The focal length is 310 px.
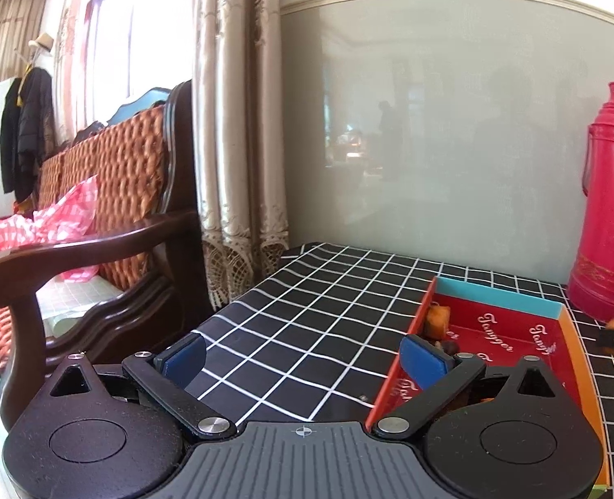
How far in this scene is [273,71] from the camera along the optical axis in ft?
1.674

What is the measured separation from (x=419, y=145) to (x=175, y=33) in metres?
0.947

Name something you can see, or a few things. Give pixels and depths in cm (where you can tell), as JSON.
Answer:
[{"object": "dark fruit", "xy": [447, 345]}, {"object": "tall red thermos", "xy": [603, 209]}, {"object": "wooden chair", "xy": [112, 242], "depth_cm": 46.4}]

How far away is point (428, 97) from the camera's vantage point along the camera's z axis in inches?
18.42

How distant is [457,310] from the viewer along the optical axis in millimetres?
315

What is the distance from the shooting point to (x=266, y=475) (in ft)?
0.145

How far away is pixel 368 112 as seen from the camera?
53.2 centimetres

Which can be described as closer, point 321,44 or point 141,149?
point 321,44

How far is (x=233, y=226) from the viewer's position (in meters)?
0.555

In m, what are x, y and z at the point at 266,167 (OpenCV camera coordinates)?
(-0.076, -0.156, 0.563)

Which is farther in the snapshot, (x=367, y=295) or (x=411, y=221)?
(x=411, y=221)

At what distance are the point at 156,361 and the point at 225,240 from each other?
1.598ft

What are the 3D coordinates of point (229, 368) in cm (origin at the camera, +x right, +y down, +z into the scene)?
(-7.4, 11.3, 27.0)

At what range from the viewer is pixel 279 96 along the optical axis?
0.536 metres

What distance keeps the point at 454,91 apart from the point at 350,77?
20.1 cm

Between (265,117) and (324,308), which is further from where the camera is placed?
(265,117)

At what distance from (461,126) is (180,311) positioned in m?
0.708

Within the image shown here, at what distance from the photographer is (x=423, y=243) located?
1.795ft
